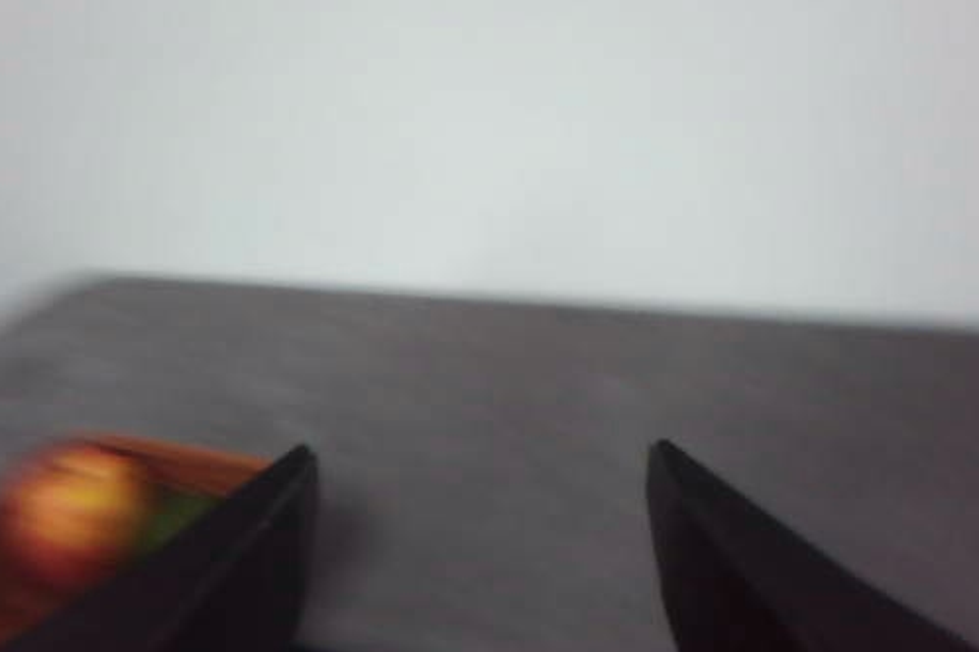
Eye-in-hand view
Looking through the gripper camera, what's the vertical distance between the gripper's aim line and the apple at column 79, row 503?
=> Looks like 225 mm down.
Could you work out how far sideways the hand needs to shift to line up with the apple at column 79, row 503?
=> That's 215 mm to the left.
Along the approach direction, how far is the apple at column 79, row 503 past the fingertips?
=> 297 mm along the approach axis.
